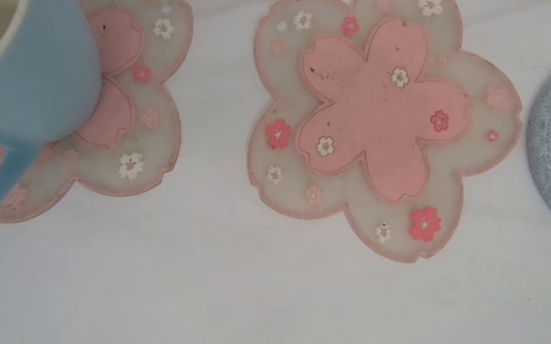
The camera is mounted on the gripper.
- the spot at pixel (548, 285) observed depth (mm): 241
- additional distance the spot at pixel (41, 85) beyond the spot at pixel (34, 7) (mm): 25
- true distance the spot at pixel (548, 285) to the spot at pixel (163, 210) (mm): 210
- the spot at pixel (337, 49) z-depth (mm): 251
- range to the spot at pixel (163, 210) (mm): 235
